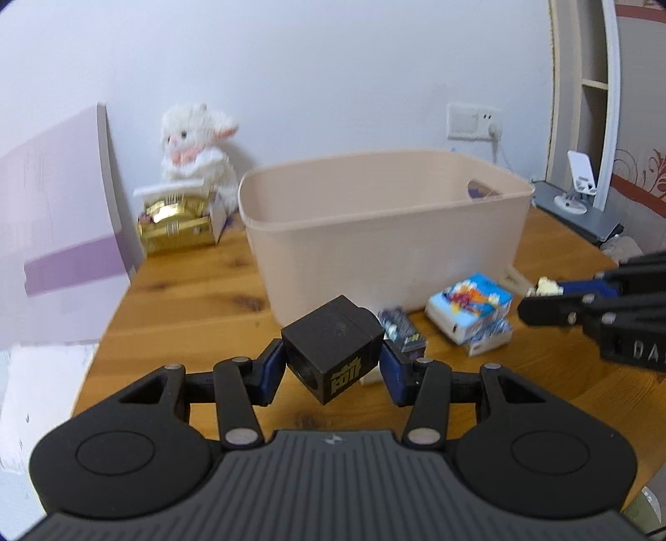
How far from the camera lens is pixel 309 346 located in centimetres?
13.3

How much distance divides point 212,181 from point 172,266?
0.598 feet

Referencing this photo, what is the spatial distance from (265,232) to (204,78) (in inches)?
20.56

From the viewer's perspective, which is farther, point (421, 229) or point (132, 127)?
point (132, 127)

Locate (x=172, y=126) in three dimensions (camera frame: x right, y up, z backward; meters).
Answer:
(-0.294, 0.262, -0.469)

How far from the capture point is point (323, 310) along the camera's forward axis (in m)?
0.149

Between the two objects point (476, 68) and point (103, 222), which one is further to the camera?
point (476, 68)

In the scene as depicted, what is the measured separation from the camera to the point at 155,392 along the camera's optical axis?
8.1 cm

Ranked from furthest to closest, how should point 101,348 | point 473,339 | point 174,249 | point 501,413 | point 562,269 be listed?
1. point 174,249
2. point 562,269
3. point 101,348
4. point 473,339
5. point 501,413

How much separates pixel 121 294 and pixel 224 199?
0.347 meters

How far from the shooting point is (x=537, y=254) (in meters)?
0.383

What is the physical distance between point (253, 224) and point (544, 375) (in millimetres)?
279

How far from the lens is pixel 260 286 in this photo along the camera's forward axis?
1.202 feet

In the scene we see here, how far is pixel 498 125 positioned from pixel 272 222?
0.679m

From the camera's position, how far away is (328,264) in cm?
24.0

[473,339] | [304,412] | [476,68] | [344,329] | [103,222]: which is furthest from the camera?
[476,68]

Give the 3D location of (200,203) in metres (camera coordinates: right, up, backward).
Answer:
(-0.212, 0.106, -0.455)

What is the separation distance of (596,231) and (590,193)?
93 mm

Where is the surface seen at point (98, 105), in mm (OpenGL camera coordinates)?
(-502, 351, -446)

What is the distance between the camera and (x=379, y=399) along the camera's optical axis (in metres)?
0.227

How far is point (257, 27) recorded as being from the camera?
48.0 centimetres

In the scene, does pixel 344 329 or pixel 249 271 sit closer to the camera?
pixel 344 329

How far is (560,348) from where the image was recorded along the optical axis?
240mm
